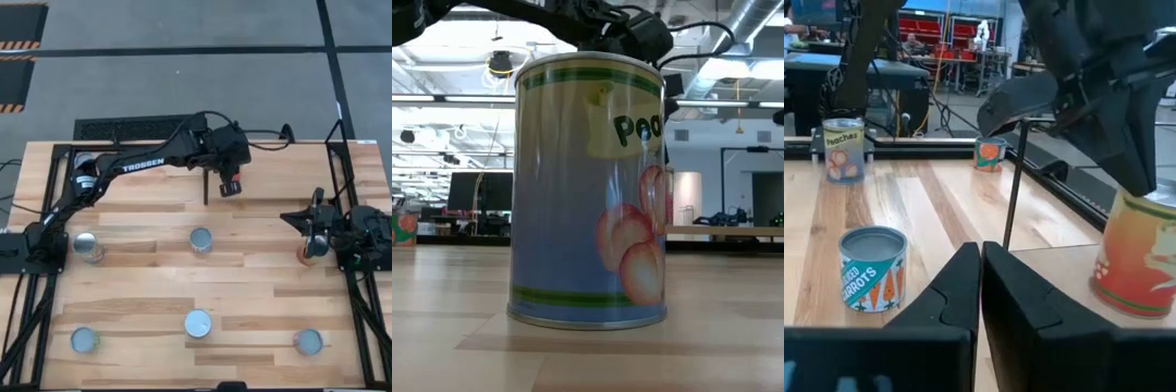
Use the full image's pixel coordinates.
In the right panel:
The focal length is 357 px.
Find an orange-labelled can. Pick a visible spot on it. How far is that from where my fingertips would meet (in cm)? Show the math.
Where the fingertips would meet: at (981, 259), depth ≈ 10.9 cm
Orange-labelled can: at (1150, 261), depth ≈ 27.1 cm
Ahead = object depth - fingertip depth = 27.1 - 10.9 = 16.2 cm
Right of the fingertips ≈ 14.5 cm
Down from the fingertips ≈ 3.0 cm
Total distance = √(ahead² + right² + down²) = √(16.2² + 14.5² + 3.0²) = 21.9 cm
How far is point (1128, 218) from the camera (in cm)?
27.3
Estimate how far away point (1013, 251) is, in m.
0.390
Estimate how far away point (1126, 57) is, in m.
0.236
